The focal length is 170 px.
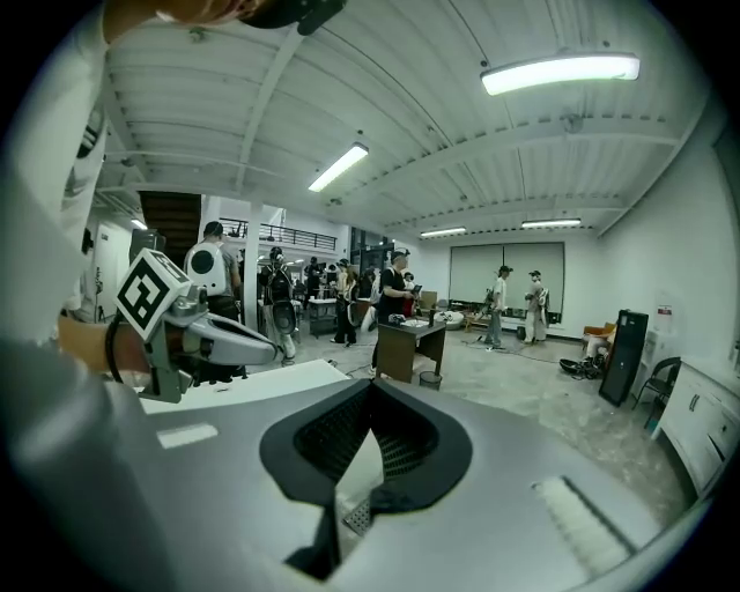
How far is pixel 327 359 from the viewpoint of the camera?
2562mm

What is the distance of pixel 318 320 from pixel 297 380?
2688 millimetres

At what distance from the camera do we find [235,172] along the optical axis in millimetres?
1962

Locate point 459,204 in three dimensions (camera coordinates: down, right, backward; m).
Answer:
(-1.769, 1.704, -3.074)

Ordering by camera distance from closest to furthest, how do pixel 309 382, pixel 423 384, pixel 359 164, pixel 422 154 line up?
1. pixel 309 382
2. pixel 423 384
3. pixel 422 154
4. pixel 359 164

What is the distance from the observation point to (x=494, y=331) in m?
3.16

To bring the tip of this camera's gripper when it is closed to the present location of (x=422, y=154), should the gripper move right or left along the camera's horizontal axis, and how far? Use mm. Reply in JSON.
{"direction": "right", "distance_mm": 618}

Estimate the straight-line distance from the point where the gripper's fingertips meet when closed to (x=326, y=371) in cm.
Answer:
120.4

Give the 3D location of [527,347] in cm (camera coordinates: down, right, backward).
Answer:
(118.4, 328.7, -293.1)

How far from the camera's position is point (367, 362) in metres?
2.55

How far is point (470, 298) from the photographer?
4914 millimetres

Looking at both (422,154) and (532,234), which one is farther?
(532,234)

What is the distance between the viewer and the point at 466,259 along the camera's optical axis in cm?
487.2

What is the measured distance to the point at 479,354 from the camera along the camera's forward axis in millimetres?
2834

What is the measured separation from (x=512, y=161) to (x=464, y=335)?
3.79 m

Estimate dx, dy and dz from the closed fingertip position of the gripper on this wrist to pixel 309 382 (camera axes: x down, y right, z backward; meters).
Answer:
(0.521, -0.408, -0.896)

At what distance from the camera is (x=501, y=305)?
3012 millimetres

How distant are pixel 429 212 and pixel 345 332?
319.9 cm

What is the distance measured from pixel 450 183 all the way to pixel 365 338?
3.33 meters

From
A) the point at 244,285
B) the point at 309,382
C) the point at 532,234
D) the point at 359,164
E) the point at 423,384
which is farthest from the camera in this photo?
the point at 532,234

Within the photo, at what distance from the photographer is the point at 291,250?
511.7 centimetres

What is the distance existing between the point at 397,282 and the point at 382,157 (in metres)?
1.68

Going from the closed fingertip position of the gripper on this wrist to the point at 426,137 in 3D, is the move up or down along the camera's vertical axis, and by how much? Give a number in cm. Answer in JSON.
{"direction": "up", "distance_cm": 178.6}

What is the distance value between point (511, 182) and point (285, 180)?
3.66 meters

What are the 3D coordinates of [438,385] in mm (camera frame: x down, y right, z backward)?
(940, 647, -1574)

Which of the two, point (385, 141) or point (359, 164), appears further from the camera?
point (359, 164)

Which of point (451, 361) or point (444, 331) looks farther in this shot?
point (451, 361)
